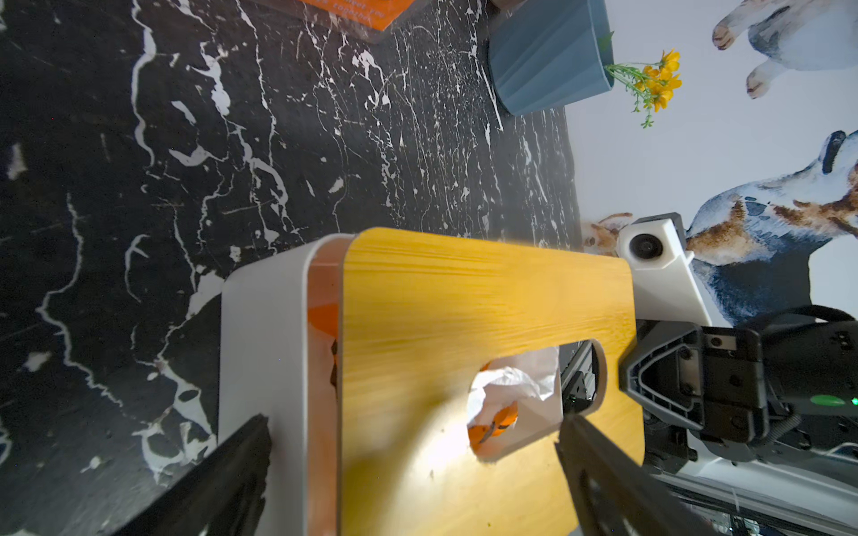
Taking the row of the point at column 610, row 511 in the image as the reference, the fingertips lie above it.
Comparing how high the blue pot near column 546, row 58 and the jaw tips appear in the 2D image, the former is higher.
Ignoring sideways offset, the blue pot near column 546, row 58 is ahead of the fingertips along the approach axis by 13.2 inches.
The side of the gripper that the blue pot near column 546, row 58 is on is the right.
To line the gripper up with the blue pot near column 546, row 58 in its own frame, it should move 5.7 inches right and 5.0 inches up.
